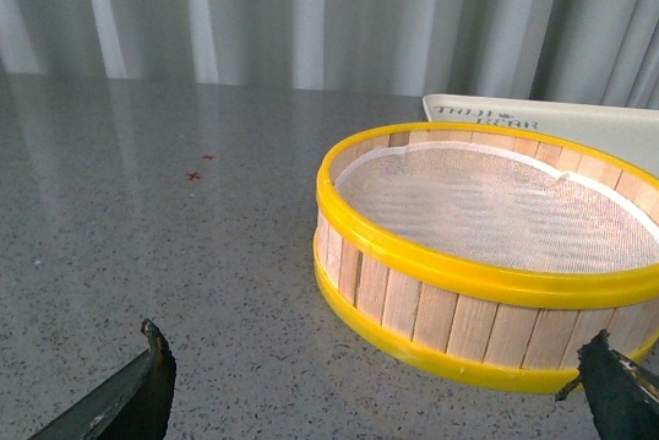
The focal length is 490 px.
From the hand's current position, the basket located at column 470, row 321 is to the right.
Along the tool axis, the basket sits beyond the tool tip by 101 mm.
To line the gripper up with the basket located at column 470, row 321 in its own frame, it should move 55 mm right and 68 mm down.
